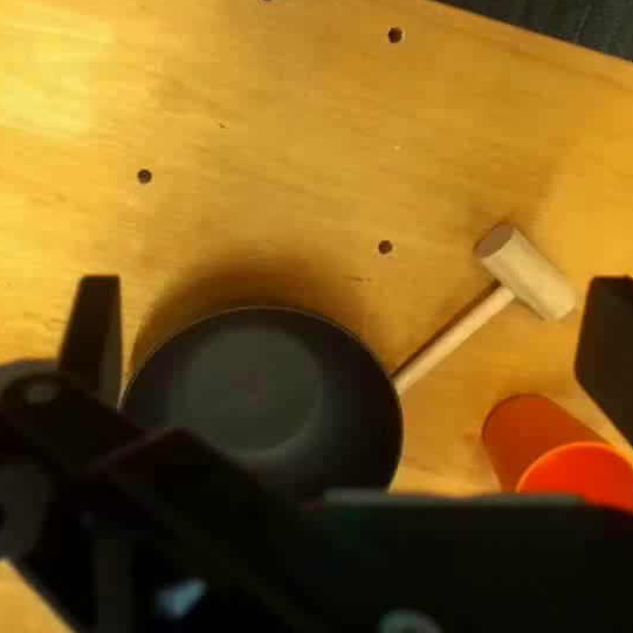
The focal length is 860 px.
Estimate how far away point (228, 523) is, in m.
0.083
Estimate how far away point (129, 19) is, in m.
0.508
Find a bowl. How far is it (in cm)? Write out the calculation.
Pixel: (263, 387)
Endpoints: (168, 340), (399, 453)
Span in the image = sqrt((399 - 168)^2 + (453 - 340)^2) = 257 px
Real span: about 15.7 cm
Distance from the camera = focal length * real span / span in the image = 860 * 15.7 / 257 = 52.5 cm
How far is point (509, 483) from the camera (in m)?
0.524
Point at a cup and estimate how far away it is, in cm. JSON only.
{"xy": [561, 458], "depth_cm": 54.1}
